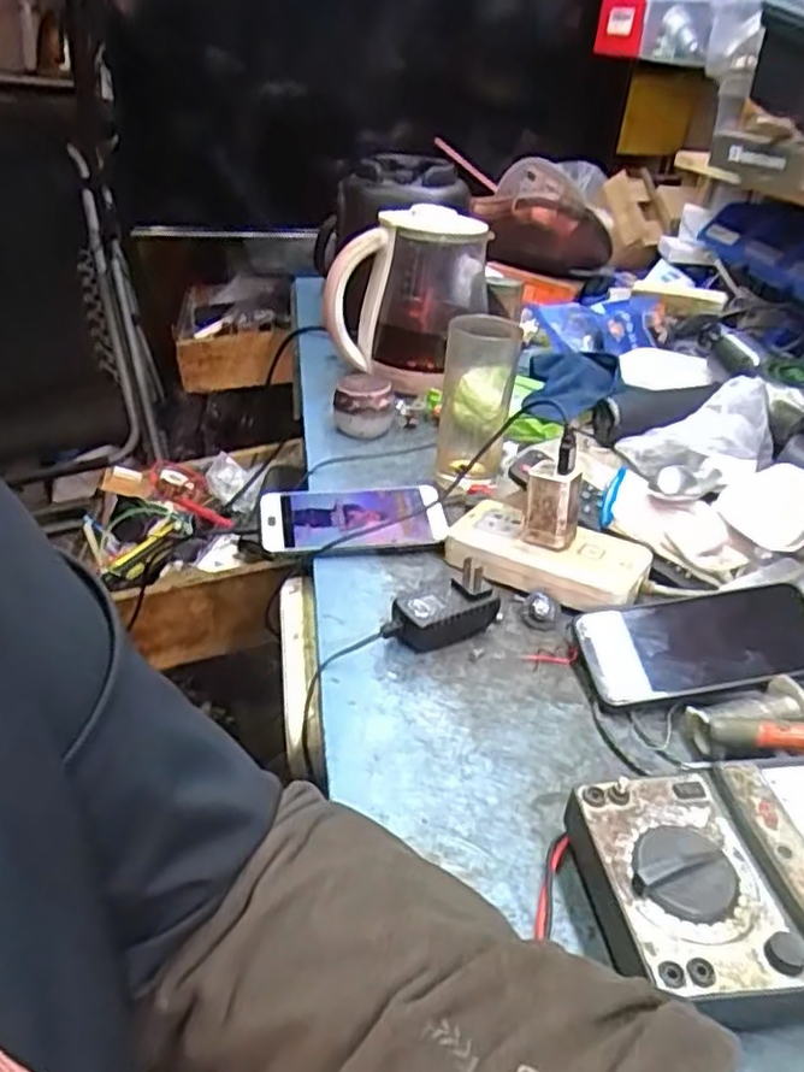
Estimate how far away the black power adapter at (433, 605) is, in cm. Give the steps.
Edge pixels: (381, 635), (486, 581)
Physical span across the line of sight ≈ 8.2 cm
Apparent span = √((486 − 381)² + (635 − 581)²) = 118 px
Focal length ≈ 790 px
Depth = focal length × physical span / apparent span = 790 × 8.2 / 118 = 54.9 cm
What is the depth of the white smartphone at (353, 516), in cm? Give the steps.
Edge pixels: (259, 526), (446, 516)
Physical span across the line of sight ≈ 15.5 cm
Apparent span = √((446 − 259)² + (526 − 516)²) = 187 px
Depth = focal length × physical span / apparent span = 790 × 15.5 / 187 = 65.5 cm
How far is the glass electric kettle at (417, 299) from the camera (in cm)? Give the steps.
Edge pixels: (413, 204), (413, 395)
Physical span across the line of sight ≈ 22.3 cm
Apparent span = 395 − 204 = 191 px
Depth = focal length × physical span / apparent span = 790 × 22.3 / 191 = 92.2 cm
